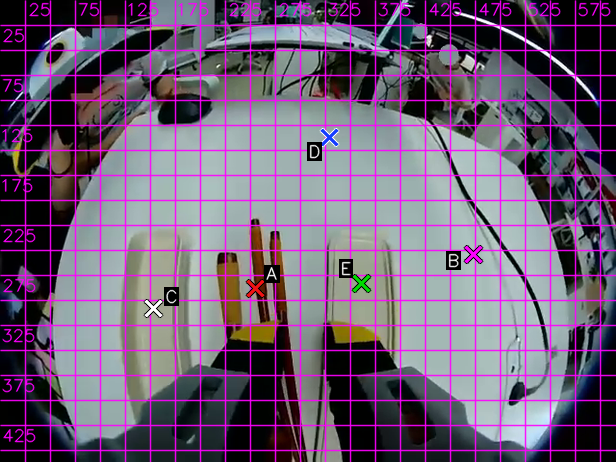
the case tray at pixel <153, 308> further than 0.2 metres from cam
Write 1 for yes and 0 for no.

0

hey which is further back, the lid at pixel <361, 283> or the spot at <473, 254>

spot at <473, 254>

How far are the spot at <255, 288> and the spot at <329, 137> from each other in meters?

0.205

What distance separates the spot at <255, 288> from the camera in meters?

0.141

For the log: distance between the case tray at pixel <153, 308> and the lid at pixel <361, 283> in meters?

0.168

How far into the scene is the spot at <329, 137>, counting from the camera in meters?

0.244

